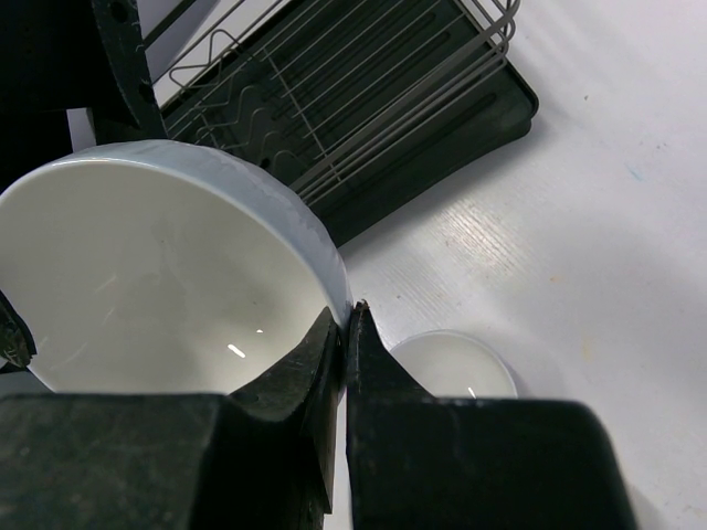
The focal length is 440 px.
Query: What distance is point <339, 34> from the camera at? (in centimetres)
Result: 50.1 centimetres
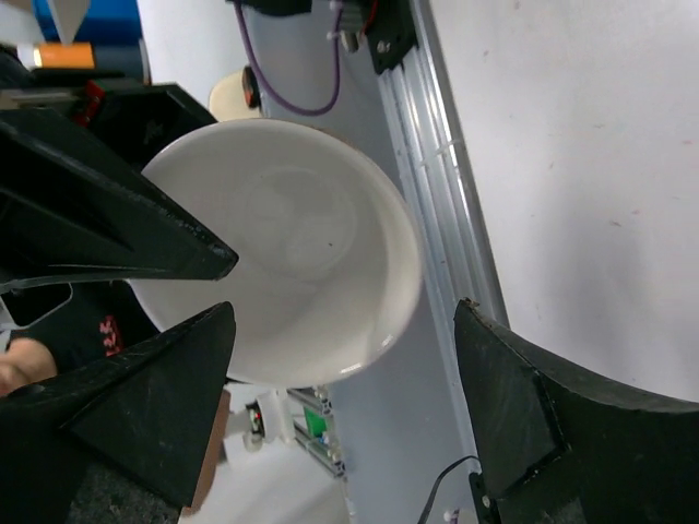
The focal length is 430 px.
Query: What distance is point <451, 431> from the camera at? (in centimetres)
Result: 45.1 centimetres
